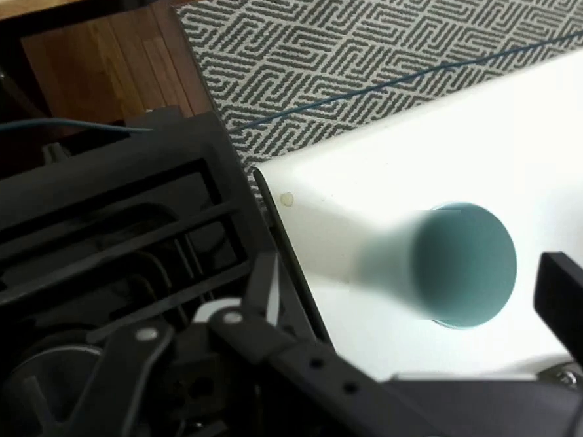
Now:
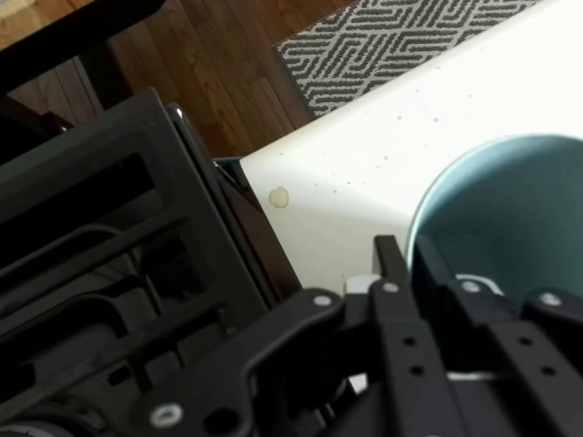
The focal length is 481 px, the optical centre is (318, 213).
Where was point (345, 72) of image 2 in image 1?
[240, 51]
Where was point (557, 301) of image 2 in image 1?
on the gripper
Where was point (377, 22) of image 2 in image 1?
[275, 10]
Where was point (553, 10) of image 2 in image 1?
[459, 102]
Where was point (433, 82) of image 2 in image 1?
[388, 135]
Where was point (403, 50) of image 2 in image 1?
[294, 43]
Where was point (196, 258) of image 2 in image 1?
[245, 237]
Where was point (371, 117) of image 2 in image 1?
[349, 152]
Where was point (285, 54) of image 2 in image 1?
[183, 18]
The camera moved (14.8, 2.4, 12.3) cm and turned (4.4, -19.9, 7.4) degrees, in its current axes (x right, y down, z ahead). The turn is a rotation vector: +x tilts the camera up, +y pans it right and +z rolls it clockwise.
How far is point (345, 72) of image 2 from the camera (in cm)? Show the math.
Match in image 1: (240, 51)
Lens distortion: small
Without the rotation = (240, 51) rotated by (-4.4, 19.9, -7.4) degrees = (391, 92)
Parallax in x = 391 - 345 = 46 px
Pixels from centre = 391 - 318 = 73 px
Depth = (focal length * move right - pixels from centre * move ahead) / parallax = (481 * 14.8 - 73 * 12.3) / 46 = (7118.8 - 897.9) / 46 = 6220.9 / 46 = 135.2 cm
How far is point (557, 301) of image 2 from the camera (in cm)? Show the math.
Match in image 1: it moves with the camera, so can't triangulate
Depth: about 11.9 cm
